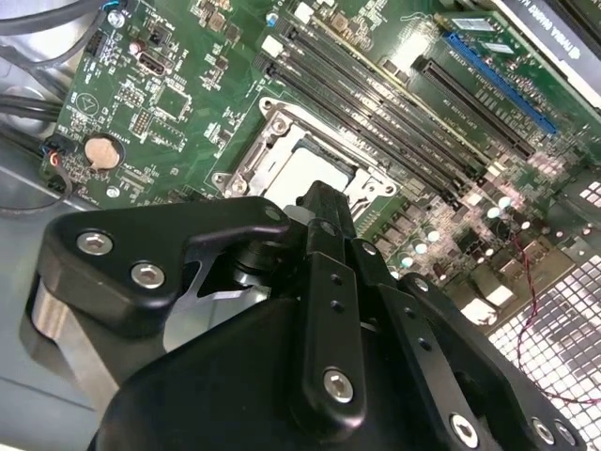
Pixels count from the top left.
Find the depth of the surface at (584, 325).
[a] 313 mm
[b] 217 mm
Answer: [a]
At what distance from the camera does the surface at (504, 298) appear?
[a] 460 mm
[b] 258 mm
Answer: [b]
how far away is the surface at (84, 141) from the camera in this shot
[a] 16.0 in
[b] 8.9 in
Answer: [b]
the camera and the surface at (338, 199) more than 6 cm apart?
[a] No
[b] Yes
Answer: [b]
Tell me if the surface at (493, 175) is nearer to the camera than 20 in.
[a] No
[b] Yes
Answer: [b]
